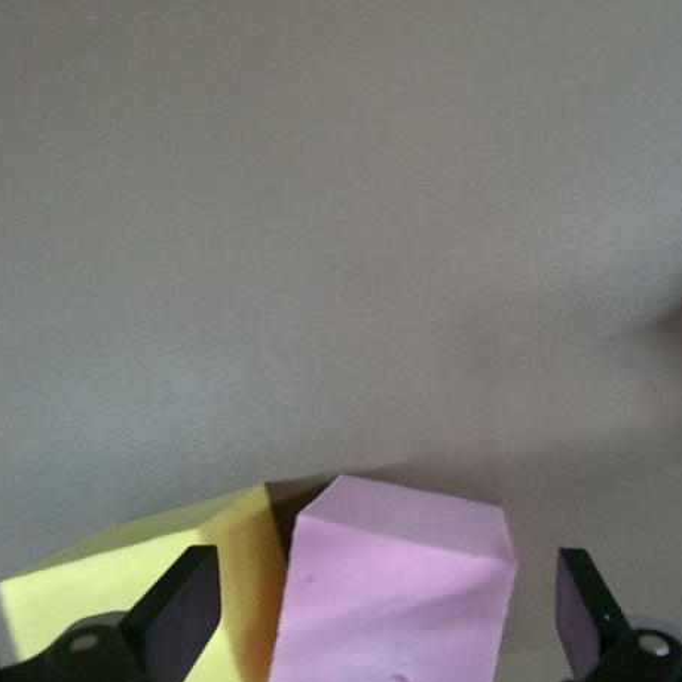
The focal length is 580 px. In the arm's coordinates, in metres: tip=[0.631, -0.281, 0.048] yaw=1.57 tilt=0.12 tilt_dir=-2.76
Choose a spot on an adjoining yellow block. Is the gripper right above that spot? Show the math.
Adjoining yellow block: pixel (138, 571)
Where the gripper would land: (387, 580)
Error right in the image ~ -0.071 m
Error up in the image ~ 0.005 m
Image right, in the arm's axes = (cos(yaw), sin(yaw)) = (cos(1.57), sin(1.57)) = (0.001, 1.000)
Image up, in the arm's axes = (-sin(yaw), cos(yaw)) = (-1.000, 0.001)
Move = error right * image right + error up * image up = -0.071 * (0.001, 1.000) + 0.005 * (-1.000, 0.001) = (-0.005, -0.071) m
New position = tip + move = (0.631, -0.281) + (-0.005, -0.071) = (0.626, -0.352) m
Distance to move = sqrt((-0.005)**2 + (-0.071)**2) = 0.071 m
Lined up (within 0.02 m)? 0.071 >= 0.02, so no
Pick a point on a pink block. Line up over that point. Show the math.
Pink block: pixel (391, 609)
Where the gripper would land: (387, 580)
Error right in the image ~ 0.001 m
Error up in the image ~ -0.006 m
Image right, in the arm's axes = (cos(yaw), sin(yaw)) = (cos(1.57), sin(1.57)) = (0.001, 1.000)
Image up, in the arm's axes = (-sin(yaw), cos(yaw)) = (-1.000, 0.001)
Move = error right * image right + error up * image up = 0.001 * (0.001, 1.000) + (-0.006) * (-1.000, 0.001) = (0.006, 0.001) m
New position = tip + move = (0.631, -0.281) + (0.006, 0.001) = (0.637, -0.280) m
Distance to move = sqrt(0.006**2 + 0.001**2) = 0.006 m
Lined up before the move (within 0.02 m)? 0.006 < 0.02, so yes
